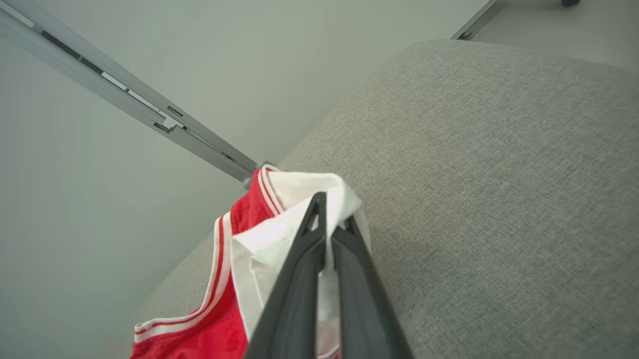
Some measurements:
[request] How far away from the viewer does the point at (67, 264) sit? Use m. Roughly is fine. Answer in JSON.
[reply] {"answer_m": 0.60}
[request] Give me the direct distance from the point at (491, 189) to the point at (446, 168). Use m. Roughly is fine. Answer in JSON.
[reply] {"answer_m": 0.04}
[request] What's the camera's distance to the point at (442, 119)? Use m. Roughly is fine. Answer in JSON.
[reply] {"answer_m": 0.25}
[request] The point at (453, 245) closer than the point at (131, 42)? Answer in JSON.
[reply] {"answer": true}
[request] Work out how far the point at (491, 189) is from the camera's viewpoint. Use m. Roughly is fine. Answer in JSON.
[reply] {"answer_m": 0.19}
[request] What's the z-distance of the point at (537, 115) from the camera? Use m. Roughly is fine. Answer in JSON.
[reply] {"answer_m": 0.20}
